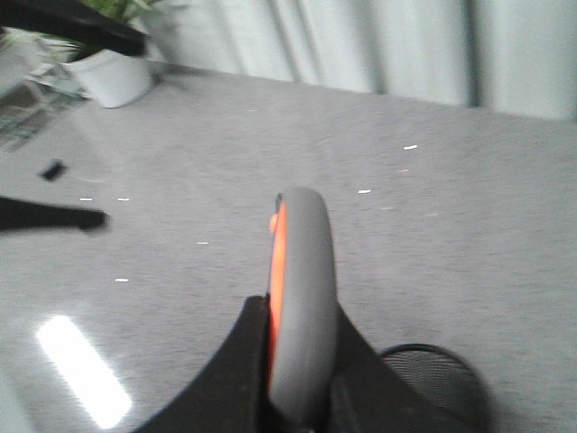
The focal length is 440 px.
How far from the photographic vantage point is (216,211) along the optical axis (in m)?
0.638

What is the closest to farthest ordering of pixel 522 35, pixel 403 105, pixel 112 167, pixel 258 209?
pixel 522 35
pixel 258 209
pixel 403 105
pixel 112 167

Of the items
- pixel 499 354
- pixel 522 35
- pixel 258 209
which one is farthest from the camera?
pixel 258 209

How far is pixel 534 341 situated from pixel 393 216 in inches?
7.84

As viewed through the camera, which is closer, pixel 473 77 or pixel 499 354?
pixel 499 354

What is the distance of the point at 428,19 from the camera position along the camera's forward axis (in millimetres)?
571

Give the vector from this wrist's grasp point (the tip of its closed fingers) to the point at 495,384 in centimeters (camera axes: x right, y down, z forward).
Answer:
(16.1, 10.9, 23.6)

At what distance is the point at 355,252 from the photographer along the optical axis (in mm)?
499

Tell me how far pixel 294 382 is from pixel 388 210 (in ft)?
1.549

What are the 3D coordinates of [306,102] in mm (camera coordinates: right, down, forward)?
(27, -186, 785)

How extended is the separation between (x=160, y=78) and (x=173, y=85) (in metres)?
0.093

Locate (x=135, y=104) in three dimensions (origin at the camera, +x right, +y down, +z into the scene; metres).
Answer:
(-0.367, -0.242, 1.043)

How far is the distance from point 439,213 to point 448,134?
0.480ft

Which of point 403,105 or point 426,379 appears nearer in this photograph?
point 426,379

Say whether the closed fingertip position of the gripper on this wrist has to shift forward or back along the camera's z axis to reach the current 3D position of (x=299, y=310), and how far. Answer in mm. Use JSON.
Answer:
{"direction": "back", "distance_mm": 42}

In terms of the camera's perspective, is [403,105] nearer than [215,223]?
No

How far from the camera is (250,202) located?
24.78 inches

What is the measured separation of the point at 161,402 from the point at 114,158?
565 millimetres

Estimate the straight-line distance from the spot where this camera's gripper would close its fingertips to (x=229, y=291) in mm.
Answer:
411

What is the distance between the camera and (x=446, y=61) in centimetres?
60.2

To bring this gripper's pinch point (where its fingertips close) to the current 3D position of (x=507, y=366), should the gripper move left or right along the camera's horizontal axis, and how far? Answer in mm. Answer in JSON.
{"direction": "right", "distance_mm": 173}

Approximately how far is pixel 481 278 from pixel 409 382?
15.3 centimetres

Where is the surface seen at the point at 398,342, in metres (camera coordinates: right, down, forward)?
(0.097, 0.123, 0.404)

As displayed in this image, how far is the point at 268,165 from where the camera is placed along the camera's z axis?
682mm

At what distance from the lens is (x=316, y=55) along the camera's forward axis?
756 millimetres

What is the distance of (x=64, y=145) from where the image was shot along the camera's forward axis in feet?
3.266

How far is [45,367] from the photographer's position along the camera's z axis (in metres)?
0.522
